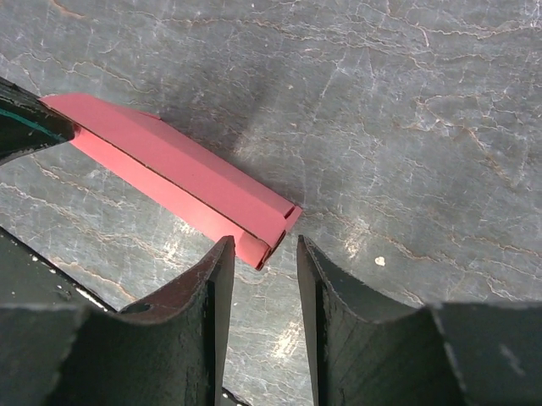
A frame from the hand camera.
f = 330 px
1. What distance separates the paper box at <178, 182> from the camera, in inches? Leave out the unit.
6
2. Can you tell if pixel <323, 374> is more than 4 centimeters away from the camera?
Yes
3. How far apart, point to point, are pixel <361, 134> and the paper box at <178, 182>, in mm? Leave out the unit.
131
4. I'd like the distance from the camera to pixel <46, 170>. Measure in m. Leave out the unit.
0.26
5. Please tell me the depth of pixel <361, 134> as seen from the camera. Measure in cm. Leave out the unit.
22
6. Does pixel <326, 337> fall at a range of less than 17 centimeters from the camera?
Yes
